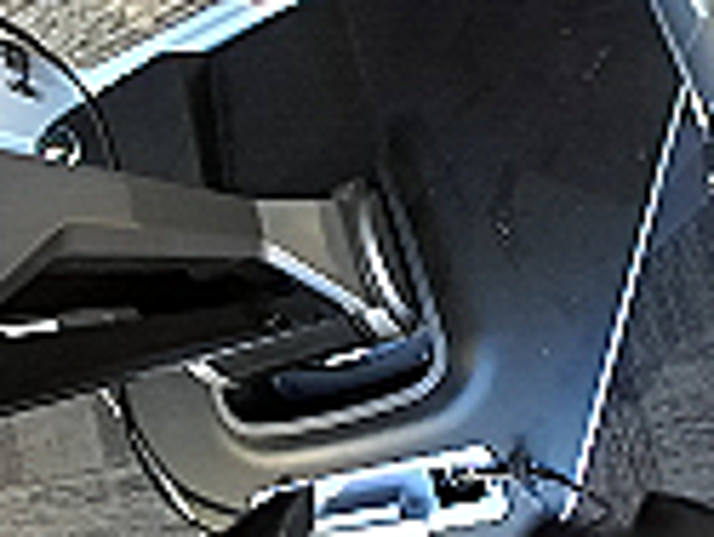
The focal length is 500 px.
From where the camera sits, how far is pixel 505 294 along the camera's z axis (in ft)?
1.243

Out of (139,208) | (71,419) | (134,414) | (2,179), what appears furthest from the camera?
(71,419)

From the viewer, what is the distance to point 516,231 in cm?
38.1

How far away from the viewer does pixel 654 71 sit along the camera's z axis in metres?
0.353

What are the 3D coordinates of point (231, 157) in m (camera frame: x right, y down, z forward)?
(-0.132, -0.118, 0.541)

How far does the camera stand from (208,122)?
54.6 cm

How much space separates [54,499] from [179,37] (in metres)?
0.886

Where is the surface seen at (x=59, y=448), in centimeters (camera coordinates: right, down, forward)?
(-56.5, 34.4, 98.6)

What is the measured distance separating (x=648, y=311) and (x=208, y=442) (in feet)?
1.731

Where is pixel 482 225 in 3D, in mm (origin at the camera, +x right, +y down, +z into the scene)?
(100, -34, 392)

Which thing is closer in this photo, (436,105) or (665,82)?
(665,82)

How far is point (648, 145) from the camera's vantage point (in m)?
0.349

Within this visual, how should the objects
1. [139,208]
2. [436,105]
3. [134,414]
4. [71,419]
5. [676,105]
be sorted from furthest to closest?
[71,419] > [134,414] > [436,105] > [676,105] > [139,208]

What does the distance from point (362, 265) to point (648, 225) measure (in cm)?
20.8

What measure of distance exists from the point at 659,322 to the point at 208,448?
538mm

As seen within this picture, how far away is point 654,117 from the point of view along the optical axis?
350 millimetres

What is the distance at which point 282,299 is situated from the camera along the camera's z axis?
283 millimetres

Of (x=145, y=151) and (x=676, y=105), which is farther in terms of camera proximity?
(x=145, y=151)

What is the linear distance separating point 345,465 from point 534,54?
367 mm

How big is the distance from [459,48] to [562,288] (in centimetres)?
21.8

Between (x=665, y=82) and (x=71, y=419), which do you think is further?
(x=71, y=419)

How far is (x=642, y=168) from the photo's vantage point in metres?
0.349

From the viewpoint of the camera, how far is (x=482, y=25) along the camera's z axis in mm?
410
